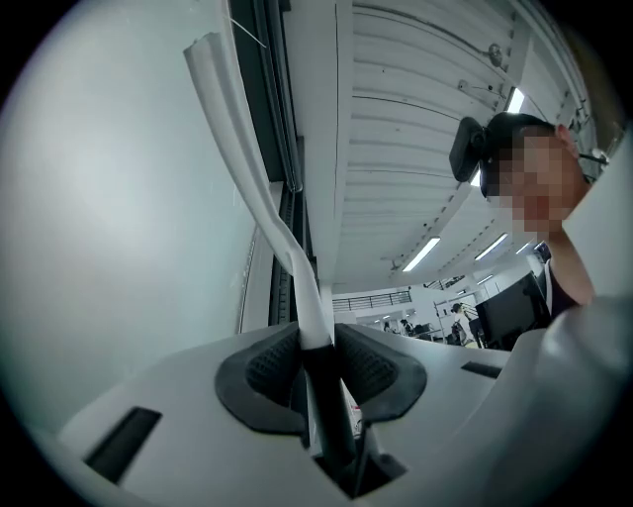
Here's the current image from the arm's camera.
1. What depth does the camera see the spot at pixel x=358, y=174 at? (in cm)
~149.0 cm
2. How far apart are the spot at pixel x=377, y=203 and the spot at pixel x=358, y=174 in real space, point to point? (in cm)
~51.3 cm
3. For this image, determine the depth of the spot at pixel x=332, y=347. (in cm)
~9.8 cm
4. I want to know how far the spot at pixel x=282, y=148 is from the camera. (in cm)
~36.2 cm
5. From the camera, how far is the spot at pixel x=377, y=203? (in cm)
~182.3 cm
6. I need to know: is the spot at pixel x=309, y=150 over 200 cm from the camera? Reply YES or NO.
NO
